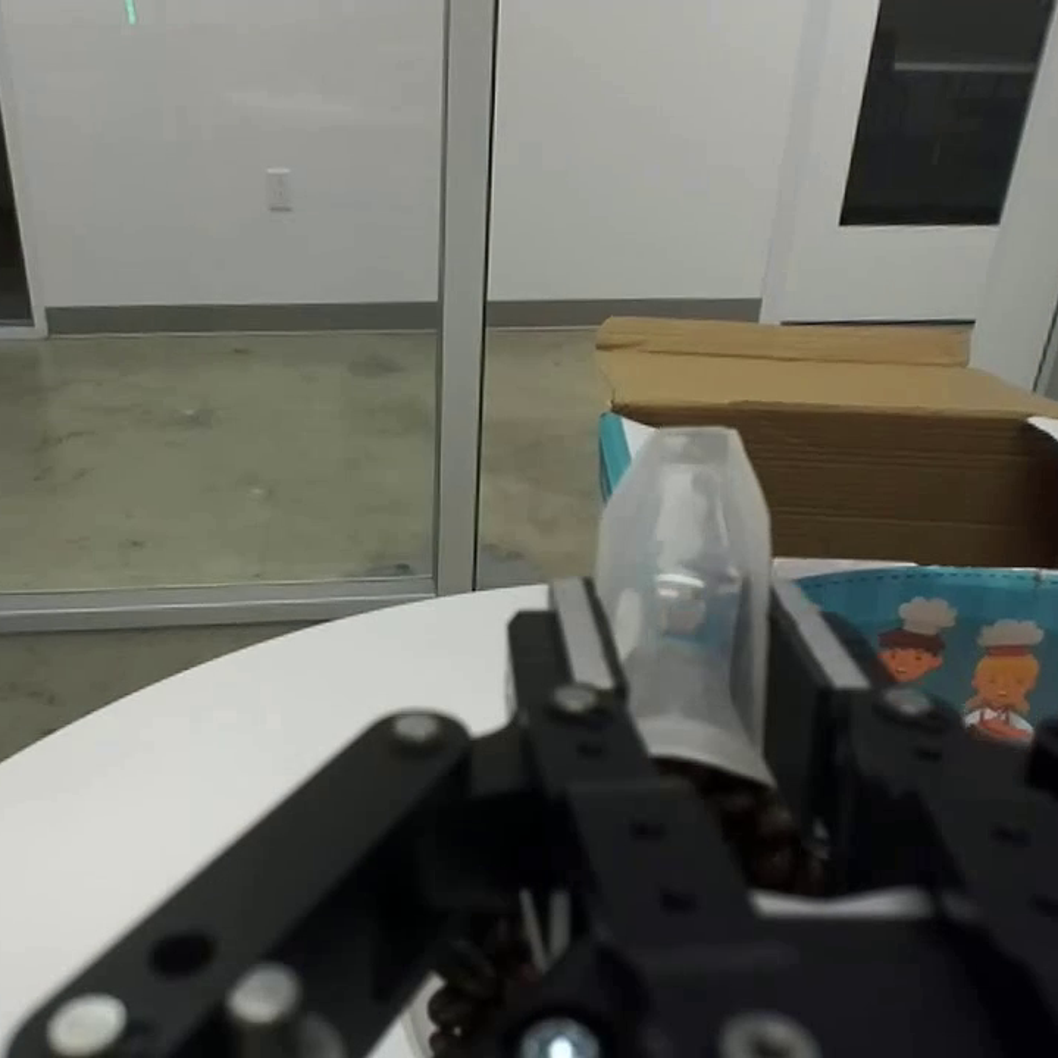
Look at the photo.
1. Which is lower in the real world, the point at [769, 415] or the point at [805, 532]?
The point at [805, 532]
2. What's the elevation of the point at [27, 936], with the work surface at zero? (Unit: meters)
About 0.000 m
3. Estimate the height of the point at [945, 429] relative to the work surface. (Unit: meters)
About 0.145 m
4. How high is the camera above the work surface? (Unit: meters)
About 0.353 m
